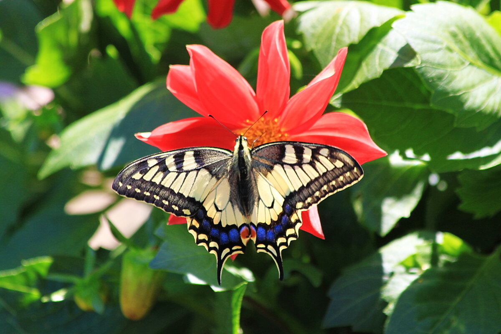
> How far is the red flower at (250, 105) from where the picture was taken?
That's 23.3 centimetres.
> Please tell me the depth of the green leaf at (115, 130) as seen from the camera.
It's roughly 27.2 centimetres from the lens.
> What's the camera depth reading for the surface at (196, 182)?
Close to 23.1 centimetres.
> what's the real distance the green leaf at (115, 130) to the red flower at (250, 105)
6.3 centimetres
> How far from the camera would you say the surface at (326, 265) is?
It's about 28.3 centimetres away.
> the depth at the surface at (398, 201)?
Approximately 24.8 centimetres.
> Depth to the surface at (279, 59), please.
It's roughly 21.9 centimetres from the lens.
> Roughly how far is the surface at (398, 201) from the surface at (279, 59) in the actual scene?
I'd say 6.6 centimetres.
